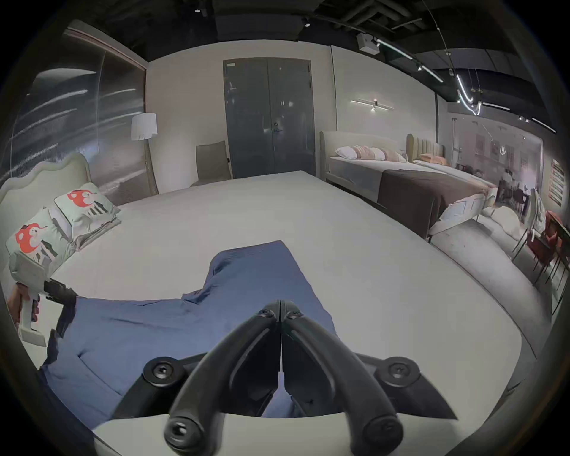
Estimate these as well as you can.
1. Tell which is farther away: the point at 320,215 or the point at 329,322.
A: the point at 329,322
B: the point at 320,215
B
2. Distance of the point at 302,324 from the lens?
A: 3.2 cm
B: 5.0 cm
C: 7.7 cm
D: 2.0 cm
C
3. How far are the point at 320,215 and the point at 304,246 from each other?
A: 34.4 cm
B: 65.3 cm
C: 18.1 cm
D: 9.6 cm
C
4. Depth check: which is nearer the camera, the point at 302,112 or the point at 304,246?
A: the point at 302,112
B: the point at 304,246
B
